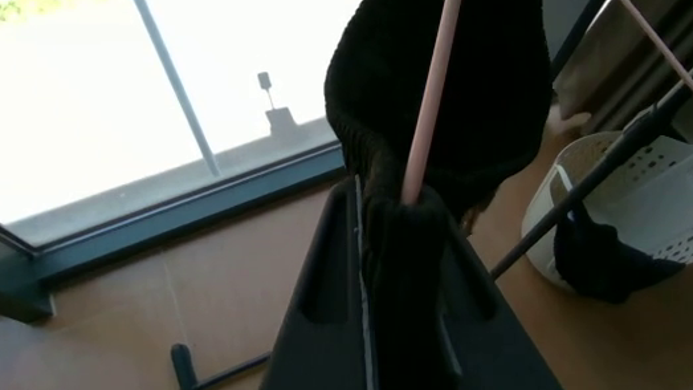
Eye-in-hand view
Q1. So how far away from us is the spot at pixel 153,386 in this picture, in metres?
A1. Maybe 1.075 m.

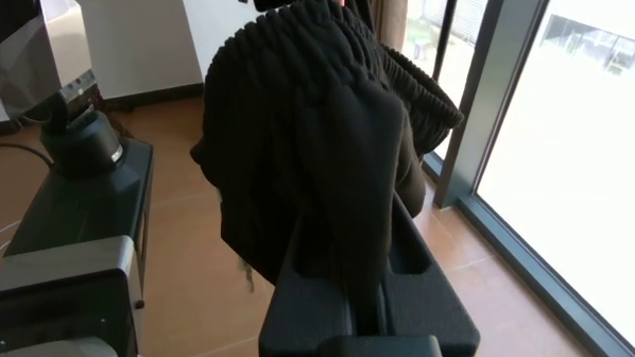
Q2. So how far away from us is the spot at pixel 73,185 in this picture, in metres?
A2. Maybe 0.495 m.

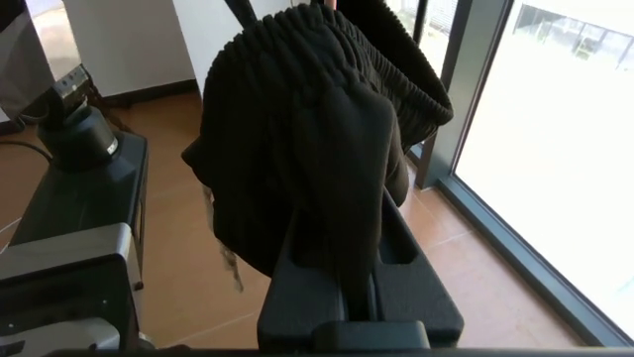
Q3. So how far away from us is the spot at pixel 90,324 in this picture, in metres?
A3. Maybe 0.331 m.

